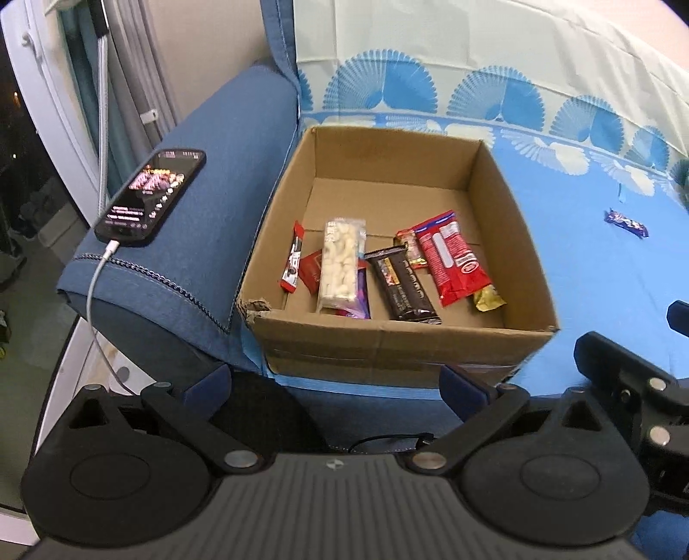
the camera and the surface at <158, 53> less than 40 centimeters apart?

No.

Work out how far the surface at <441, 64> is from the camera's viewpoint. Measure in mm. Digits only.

580

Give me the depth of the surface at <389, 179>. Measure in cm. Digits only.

51.0

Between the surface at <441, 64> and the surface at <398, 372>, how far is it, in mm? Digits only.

684

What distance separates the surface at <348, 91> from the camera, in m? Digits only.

0.646

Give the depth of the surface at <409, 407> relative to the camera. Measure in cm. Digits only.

34.2

